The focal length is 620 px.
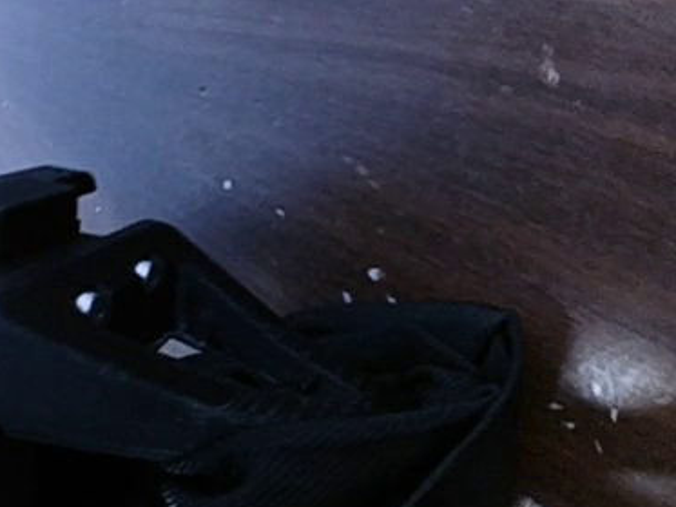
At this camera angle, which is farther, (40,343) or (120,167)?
(120,167)

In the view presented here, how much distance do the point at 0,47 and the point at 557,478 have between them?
36.8cm

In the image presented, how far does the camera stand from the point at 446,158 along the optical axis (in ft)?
0.362

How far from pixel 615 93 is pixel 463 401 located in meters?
0.055

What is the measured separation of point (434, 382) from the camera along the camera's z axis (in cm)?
10.6

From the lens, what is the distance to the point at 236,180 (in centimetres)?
15.7

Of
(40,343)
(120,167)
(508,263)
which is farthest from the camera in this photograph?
(120,167)

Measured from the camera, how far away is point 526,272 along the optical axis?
0.333ft

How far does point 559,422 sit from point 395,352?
0.033 meters

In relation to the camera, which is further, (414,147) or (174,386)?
(414,147)

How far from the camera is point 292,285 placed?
14.6cm

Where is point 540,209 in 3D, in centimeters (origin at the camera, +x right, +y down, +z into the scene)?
(3.4, -0.7, 9.8)

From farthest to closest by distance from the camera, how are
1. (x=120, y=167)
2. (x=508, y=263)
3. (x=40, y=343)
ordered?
(x=120, y=167) → (x=508, y=263) → (x=40, y=343)

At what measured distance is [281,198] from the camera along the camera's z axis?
145mm

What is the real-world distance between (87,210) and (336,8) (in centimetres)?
15.1

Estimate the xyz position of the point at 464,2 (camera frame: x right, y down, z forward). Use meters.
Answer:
(0.023, -0.044, 0.102)

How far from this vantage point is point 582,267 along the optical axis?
0.308ft

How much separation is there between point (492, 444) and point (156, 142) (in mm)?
139

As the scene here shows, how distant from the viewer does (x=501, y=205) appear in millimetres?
103

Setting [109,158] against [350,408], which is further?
[109,158]

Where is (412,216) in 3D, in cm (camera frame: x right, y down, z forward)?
(1.4, -0.7, 11.8)

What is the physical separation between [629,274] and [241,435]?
0.063 metres

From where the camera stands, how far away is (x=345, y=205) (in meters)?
0.130
